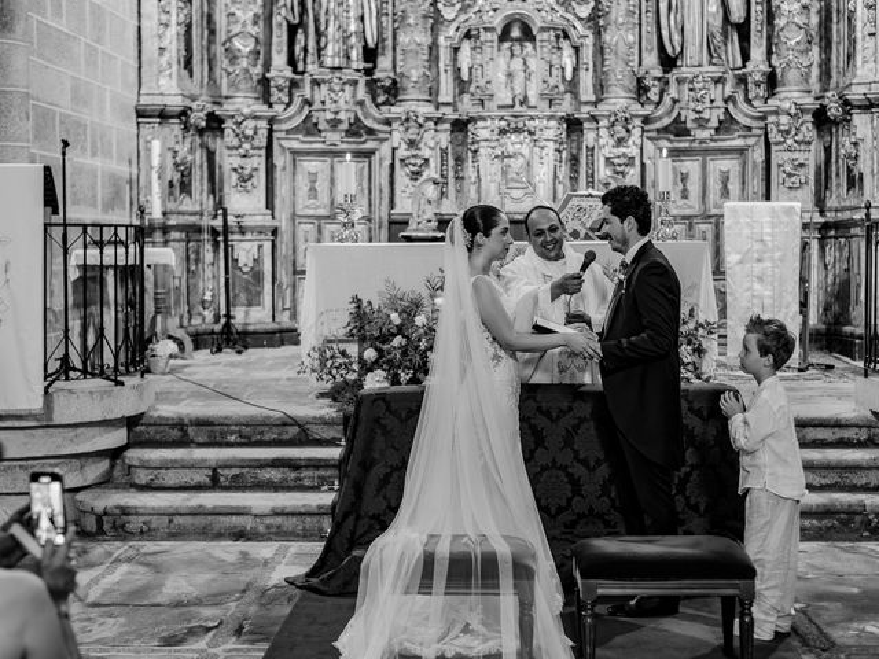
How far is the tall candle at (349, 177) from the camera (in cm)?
1116.4
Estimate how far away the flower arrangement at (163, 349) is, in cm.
1052.3
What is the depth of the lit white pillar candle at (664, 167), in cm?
1145.3
